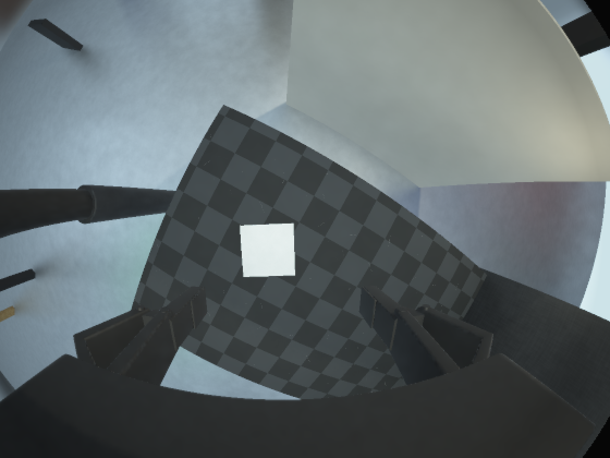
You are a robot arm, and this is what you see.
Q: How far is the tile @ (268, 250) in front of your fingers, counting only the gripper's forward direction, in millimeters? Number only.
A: 279
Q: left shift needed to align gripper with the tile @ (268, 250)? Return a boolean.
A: true
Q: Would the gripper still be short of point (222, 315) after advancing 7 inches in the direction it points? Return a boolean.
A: true
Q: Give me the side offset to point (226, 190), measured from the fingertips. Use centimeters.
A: left by 10.5
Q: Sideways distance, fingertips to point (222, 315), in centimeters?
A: left by 12.3
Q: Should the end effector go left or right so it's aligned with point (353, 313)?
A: right
